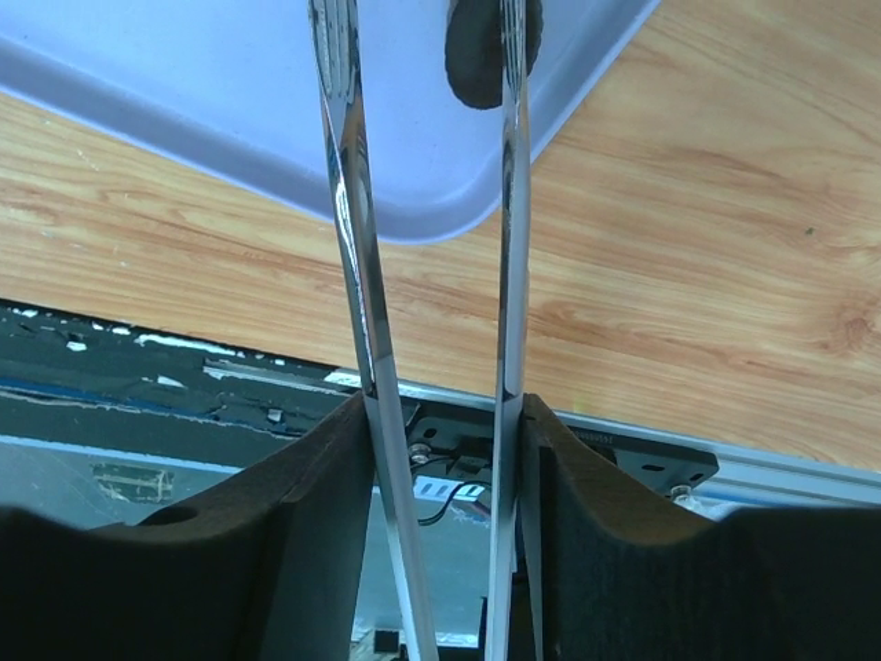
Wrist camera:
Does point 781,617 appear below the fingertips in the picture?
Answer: yes
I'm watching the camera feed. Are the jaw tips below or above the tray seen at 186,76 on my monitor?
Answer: below
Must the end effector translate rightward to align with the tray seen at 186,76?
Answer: no
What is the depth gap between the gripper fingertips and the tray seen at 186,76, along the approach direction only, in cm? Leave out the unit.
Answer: 8.7
